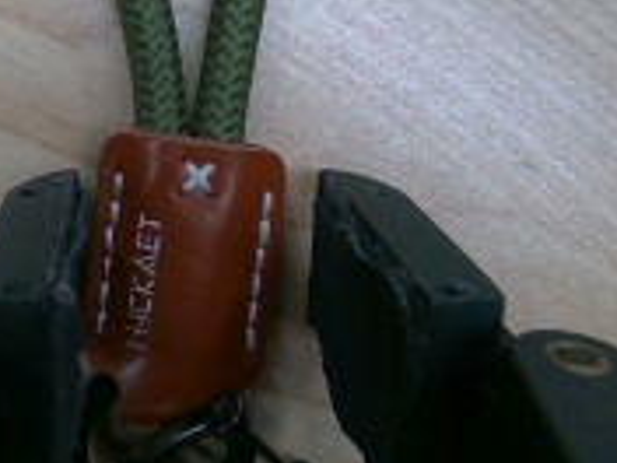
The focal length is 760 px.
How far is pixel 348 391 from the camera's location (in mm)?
88

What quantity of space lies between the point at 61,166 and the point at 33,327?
0.042 metres

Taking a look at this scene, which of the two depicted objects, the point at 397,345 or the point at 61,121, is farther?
the point at 61,121

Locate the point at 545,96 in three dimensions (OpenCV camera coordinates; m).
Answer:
(0.033, -0.019, 0.117)

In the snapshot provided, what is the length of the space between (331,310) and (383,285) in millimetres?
13

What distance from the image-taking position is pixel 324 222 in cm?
8.9

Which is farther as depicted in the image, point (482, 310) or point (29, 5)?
point (29, 5)

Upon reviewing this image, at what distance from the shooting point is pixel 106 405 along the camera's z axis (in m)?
0.085

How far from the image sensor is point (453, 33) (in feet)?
0.369

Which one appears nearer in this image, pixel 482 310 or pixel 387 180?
pixel 482 310

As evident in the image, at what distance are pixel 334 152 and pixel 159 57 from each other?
0.104ft

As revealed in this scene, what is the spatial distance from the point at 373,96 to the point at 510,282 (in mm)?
34

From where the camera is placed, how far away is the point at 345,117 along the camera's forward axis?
4.38 inches

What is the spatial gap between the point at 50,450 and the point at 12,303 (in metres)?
0.016

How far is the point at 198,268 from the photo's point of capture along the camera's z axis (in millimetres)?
82

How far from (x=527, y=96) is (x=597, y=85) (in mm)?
10

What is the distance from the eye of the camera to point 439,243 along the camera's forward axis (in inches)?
3.17

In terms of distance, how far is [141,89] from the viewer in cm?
9.3

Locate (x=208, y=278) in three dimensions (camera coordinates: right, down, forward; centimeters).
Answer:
(-1.1, 0.5, 8.3)

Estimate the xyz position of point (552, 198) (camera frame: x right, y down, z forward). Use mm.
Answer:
(34, -5, 120)

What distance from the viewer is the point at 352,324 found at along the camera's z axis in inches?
3.34
